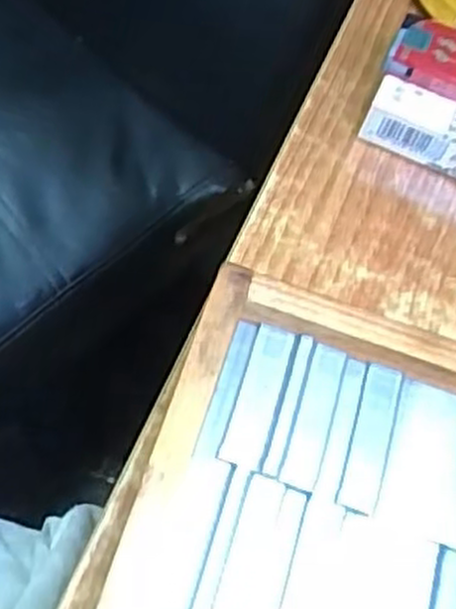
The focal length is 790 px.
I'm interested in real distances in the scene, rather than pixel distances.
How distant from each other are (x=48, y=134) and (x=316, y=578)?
58.8 centimetres

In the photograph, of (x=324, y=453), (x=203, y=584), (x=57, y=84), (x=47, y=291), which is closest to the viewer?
(x=203, y=584)

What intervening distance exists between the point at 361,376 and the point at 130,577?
0.357 feet

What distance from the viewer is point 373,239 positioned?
327 mm

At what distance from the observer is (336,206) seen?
33.1 centimetres

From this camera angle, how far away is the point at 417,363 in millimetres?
282

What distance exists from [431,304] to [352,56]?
128mm

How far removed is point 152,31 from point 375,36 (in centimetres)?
44.1

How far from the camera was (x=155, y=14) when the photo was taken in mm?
771

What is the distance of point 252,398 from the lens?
0.916ft

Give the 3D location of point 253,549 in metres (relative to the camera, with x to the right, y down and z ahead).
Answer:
(0.007, 0.077, 0.257)

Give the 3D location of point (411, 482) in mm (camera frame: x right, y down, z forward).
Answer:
(60, 59, 276)

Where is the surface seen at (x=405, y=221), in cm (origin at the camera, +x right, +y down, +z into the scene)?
(7.2, -3.4, 33.4)

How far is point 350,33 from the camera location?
0.375 m

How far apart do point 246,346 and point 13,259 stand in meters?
0.462

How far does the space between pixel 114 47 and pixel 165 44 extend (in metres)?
0.074

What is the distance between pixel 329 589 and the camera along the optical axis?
0.258m

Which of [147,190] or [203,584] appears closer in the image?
[203,584]

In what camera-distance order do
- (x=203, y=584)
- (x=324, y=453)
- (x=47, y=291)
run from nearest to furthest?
(x=203, y=584) → (x=324, y=453) → (x=47, y=291)

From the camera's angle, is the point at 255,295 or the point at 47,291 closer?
the point at 255,295

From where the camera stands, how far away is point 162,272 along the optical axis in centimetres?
75.3

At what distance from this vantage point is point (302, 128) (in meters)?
0.347

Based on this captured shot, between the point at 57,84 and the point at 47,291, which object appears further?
the point at 57,84
